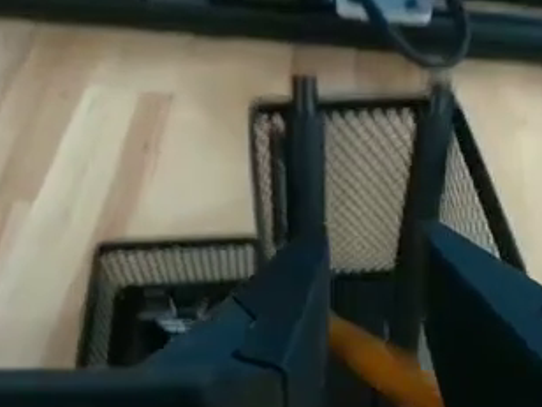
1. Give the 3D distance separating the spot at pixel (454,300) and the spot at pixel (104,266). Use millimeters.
About 140 millimetres.
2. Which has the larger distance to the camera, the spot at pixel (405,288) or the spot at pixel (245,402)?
The spot at pixel (405,288).
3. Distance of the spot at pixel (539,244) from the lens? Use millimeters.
About 234 millimetres.
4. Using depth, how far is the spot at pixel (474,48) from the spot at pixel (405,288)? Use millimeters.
About 192 millimetres.
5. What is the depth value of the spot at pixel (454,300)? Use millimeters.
About 83 millimetres.
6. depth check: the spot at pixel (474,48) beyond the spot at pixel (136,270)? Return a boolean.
True
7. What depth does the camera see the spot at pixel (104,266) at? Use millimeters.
About 197 millimetres.
